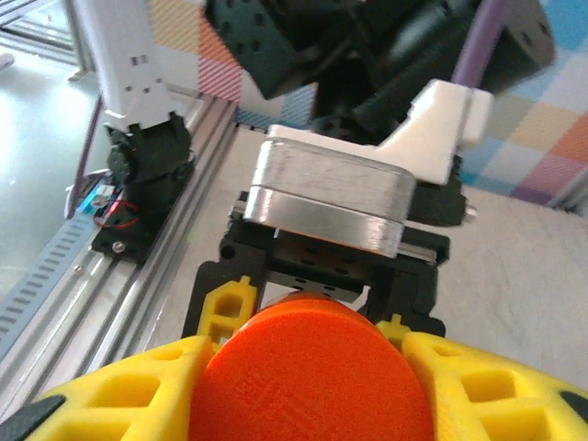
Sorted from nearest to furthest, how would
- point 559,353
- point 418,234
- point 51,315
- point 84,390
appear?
1. point 84,390
2. point 418,234
3. point 51,315
4. point 559,353

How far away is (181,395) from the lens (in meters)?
0.07

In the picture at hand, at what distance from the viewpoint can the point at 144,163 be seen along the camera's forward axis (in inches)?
15.65

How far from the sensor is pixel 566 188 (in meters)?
0.75

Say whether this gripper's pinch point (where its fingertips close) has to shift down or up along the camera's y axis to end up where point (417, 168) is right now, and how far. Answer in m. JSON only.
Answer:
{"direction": "up", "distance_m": 0.049}

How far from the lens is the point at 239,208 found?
0.528 feet

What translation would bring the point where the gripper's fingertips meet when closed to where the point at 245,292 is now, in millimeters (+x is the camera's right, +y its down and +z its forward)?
(-19, -7, 49)

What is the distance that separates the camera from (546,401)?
60mm

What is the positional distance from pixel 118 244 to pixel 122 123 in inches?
6.06

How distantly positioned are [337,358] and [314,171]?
0.04 meters

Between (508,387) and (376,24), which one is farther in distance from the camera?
(376,24)

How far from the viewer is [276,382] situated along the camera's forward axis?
7.4 centimetres

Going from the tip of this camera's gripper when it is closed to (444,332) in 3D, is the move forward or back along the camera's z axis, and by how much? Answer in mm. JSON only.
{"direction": "forward", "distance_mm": 47}

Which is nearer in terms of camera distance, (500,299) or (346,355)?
(346,355)

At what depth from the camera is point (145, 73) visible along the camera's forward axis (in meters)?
0.36

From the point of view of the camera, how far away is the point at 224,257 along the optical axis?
0.15m

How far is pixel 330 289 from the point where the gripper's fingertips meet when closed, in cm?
7.9

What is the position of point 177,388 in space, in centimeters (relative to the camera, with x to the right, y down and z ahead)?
(-2.2, 3.2, 7.0)

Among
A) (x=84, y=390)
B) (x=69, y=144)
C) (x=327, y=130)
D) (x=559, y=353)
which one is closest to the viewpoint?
(x=84, y=390)

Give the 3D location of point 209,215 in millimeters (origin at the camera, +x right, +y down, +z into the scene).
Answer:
(-115, -9, 516)

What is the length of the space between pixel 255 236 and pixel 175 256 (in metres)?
0.33

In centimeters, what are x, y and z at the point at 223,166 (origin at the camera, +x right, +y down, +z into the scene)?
(-10.8, -9.0, 59.1)

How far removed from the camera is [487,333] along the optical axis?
18.68 inches

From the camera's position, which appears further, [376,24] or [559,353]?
[559,353]

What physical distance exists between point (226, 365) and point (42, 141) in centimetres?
61.7

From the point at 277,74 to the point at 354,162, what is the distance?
140mm

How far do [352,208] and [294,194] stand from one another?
0.048ft
